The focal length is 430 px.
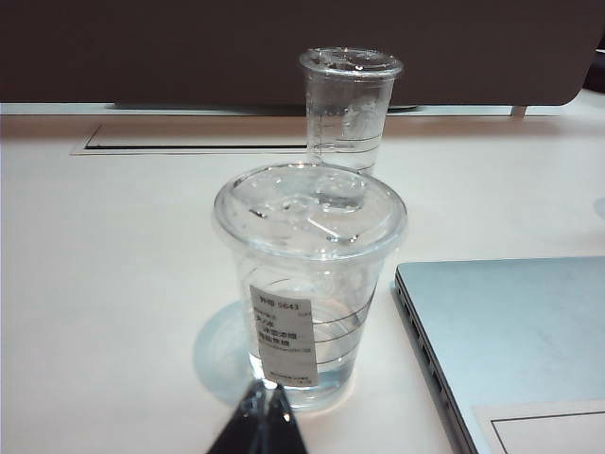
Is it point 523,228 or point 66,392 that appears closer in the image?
point 66,392

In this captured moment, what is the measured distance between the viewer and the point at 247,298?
0.21 meters

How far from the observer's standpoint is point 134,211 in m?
0.44

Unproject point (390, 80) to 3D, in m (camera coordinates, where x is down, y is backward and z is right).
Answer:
(-0.129, -0.378, 0.071)

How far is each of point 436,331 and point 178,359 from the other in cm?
17.3

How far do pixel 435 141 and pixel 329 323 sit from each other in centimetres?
51.7

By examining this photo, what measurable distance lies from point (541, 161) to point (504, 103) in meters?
0.18

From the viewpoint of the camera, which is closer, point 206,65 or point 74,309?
point 74,309

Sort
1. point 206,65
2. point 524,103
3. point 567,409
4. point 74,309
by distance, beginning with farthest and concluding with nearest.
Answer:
1. point 524,103
2. point 206,65
3. point 74,309
4. point 567,409

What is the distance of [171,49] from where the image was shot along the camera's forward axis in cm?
62.3

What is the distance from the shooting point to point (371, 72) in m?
0.36

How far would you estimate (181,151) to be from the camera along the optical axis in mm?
576

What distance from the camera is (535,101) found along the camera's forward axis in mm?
753

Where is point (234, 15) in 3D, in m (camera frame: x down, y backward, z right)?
(-0.298, -0.605, -0.106)

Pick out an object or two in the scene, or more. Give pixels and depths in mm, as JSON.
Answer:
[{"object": "coffee cup", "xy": [309, 284], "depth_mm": 188}]

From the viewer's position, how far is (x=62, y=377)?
0.27 m

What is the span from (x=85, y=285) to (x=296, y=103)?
463 millimetres

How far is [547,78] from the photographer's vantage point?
728 millimetres
